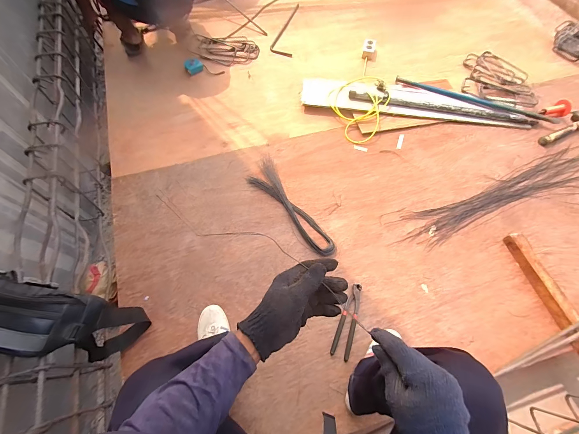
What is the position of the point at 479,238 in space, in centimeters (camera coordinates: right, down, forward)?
(69.3, 7.9, 96.9)

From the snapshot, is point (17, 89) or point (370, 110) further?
point (370, 110)

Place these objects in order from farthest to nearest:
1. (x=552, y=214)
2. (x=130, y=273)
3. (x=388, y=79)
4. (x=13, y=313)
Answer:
1. (x=388, y=79)
2. (x=552, y=214)
3. (x=130, y=273)
4. (x=13, y=313)

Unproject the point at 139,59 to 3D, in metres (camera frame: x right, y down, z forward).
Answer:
(-0.796, -0.833, 1.404)

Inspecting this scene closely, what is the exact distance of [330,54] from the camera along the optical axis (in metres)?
1.480

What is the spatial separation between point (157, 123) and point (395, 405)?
1311 mm

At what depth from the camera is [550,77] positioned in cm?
148.7

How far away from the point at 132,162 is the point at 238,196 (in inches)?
18.77

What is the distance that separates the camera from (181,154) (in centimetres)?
111.0

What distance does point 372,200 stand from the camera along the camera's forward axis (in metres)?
1.024

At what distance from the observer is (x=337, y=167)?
1090 millimetres

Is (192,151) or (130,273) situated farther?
(192,151)

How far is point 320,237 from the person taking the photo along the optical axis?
0.944 metres

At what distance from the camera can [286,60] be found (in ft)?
4.743

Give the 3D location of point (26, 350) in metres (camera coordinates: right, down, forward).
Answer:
(-0.523, 0.267, 0.527)

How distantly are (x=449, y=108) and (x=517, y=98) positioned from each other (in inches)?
17.35

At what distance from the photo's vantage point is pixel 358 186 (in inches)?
41.33

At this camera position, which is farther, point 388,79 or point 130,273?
point 388,79

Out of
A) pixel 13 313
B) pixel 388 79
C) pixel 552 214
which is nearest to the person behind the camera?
pixel 13 313

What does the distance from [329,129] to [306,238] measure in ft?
1.804

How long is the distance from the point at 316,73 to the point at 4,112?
4.125 feet

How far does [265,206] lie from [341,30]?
51.12 inches

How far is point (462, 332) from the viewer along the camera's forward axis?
0.823 m
